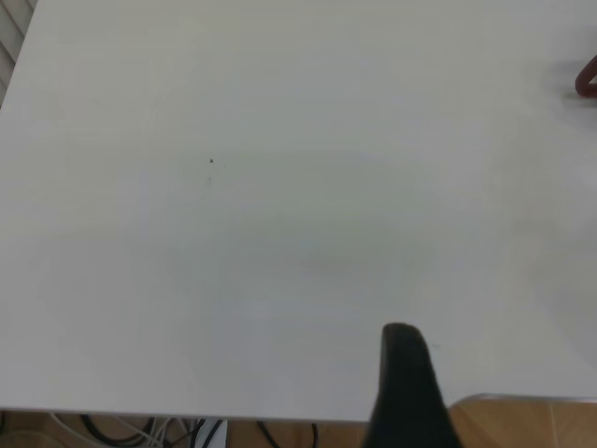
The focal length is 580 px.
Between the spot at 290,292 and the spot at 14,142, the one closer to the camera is the spot at 290,292.
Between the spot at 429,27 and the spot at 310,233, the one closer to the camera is the spot at 310,233.
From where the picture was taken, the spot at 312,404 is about 46.3 centimetres away.
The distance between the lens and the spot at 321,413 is 46.0 centimetres.
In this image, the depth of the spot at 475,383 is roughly 46.6 centimetres.
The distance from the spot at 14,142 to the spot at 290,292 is 31.9 centimetres.
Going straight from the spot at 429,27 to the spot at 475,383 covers 38.4 centimetres.
